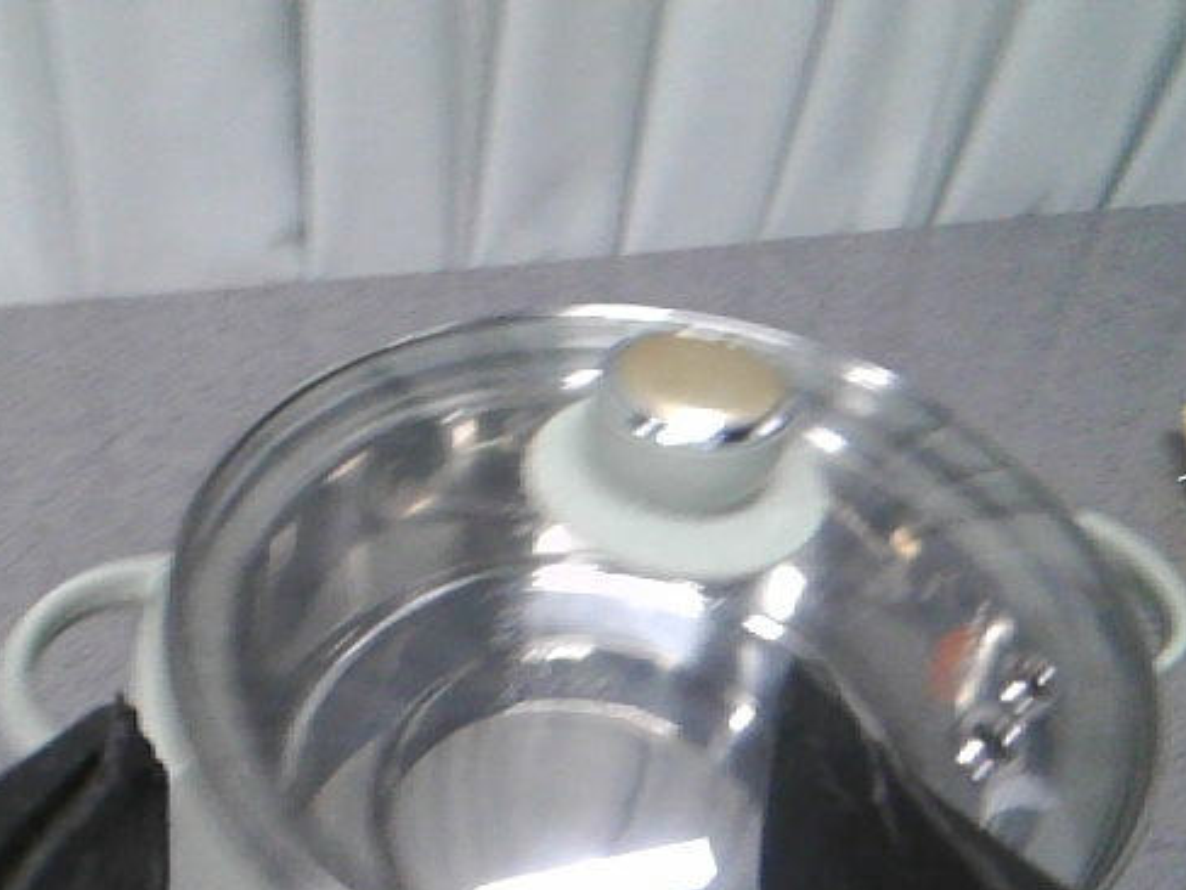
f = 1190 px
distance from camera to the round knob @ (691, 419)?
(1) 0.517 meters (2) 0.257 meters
(2) 0.257 meters
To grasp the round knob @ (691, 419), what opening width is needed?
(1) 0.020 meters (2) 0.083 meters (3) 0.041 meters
(3) 0.041 meters
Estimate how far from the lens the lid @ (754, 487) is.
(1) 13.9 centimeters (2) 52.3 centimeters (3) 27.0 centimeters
(3) 27.0 centimeters
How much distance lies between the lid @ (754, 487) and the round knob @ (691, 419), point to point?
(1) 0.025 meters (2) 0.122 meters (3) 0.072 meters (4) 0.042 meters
(1) 0.025 meters
